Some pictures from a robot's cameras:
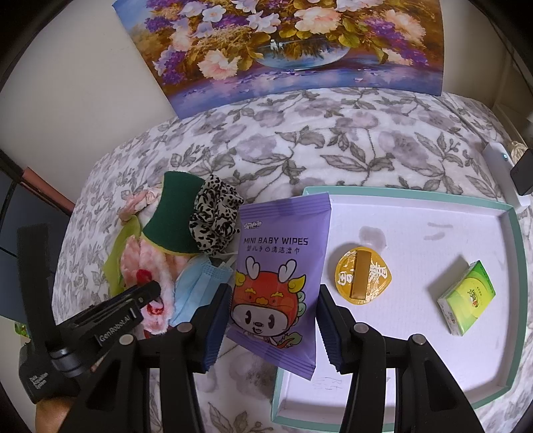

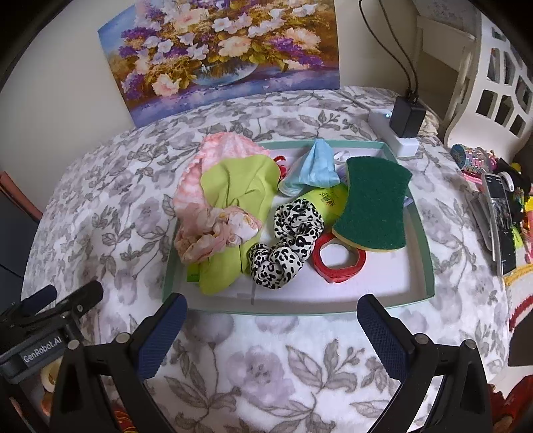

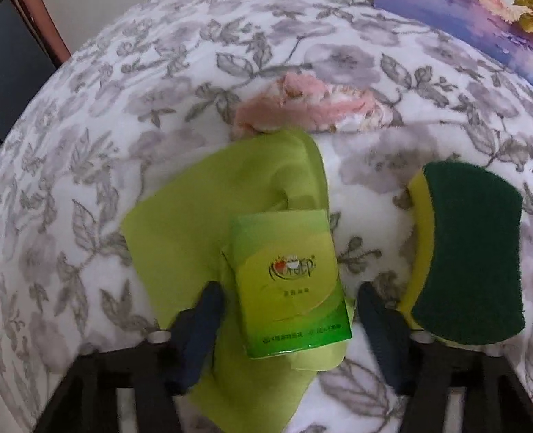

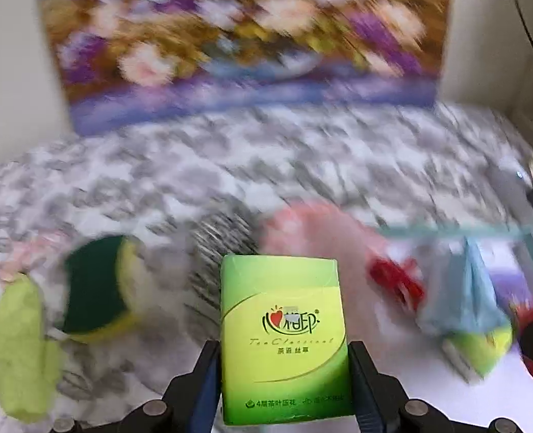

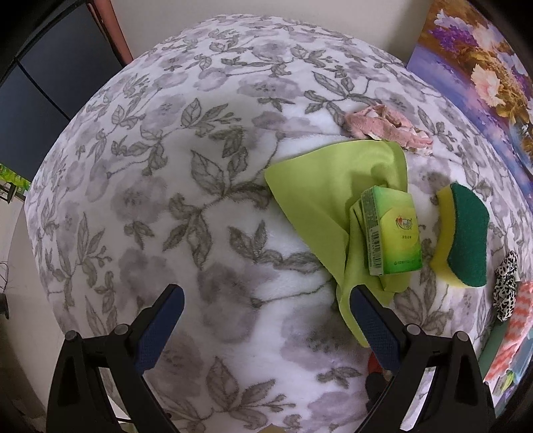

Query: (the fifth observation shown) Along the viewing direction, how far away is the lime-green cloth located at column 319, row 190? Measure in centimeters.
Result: Seen from the camera, the lime-green cloth located at column 319, row 190 lies at a depth of 15.4 centimeters.
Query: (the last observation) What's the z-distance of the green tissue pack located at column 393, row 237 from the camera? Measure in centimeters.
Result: In camera coordinates, the green tissue pack located at column 393, row 237 has a depth of 12.0 centimeters.
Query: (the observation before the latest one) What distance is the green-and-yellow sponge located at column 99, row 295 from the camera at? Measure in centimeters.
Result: The z-distance from the camera to the green-and-yellow sponge located at column 99, row 295 is 23.7 centimeters.
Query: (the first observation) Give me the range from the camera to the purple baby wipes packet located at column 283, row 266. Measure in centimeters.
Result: The estimated depth of the purple baby wipes packet located at column 283, row 266 from the camera is 10.6 centimeters.
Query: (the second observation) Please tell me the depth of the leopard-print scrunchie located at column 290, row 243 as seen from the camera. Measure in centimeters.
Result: The leopard-print scrunchie located at column 290, row 243 is at a depth of 19.2 centimeters.
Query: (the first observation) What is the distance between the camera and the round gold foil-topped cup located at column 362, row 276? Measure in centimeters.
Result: In camera coordinates, the round gold foil-topped cup located at column 362, row 276 has a depth of 16.3 centimeters.
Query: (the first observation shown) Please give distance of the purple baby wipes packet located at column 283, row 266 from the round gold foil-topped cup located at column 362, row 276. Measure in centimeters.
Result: From the purple baby wipes packet located at column 283, row 266 to the round gold foil-topped cup located at column 362, row 276 it is 9.5 centimeters.
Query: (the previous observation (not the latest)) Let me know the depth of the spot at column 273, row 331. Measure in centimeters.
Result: The distance from the camera to the spot at column 273, row 331 comes out to 10.2 centimeters.
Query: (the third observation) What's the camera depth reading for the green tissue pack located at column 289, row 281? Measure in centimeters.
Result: The green tissue pack located at column 289, row 281 has a depth from the camera of 10.6 centimeters.
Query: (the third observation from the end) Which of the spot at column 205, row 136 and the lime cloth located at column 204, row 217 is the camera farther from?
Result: Given the spot at column 205, row 136 and the lime cloth located at column 204, row 217, the farther one from the lens is the spot at column 205, row 136.
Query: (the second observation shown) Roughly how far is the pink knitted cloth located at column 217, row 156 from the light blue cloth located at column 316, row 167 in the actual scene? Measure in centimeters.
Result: The distance of the pink knitted cloth located at column 217, row 156 from the light blue cloth located at column 316, row 167 is about 13.3 centimeters.
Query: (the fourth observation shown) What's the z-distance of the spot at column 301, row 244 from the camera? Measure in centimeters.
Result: The spot at column 301, row 244 has a depth from the camera of 23.4 centimeters.
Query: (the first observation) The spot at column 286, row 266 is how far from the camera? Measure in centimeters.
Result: Along the camera's viewing axis, the spot at column 286, row 266 is 10.6 centimeters out.
